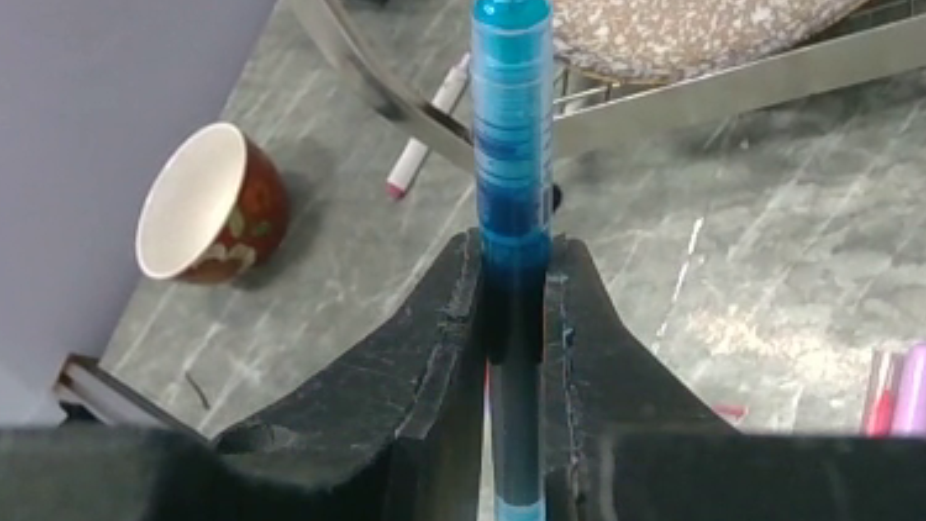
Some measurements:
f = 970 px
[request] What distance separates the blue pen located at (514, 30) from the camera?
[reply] 0.109 m
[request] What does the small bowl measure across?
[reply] 0.112 m
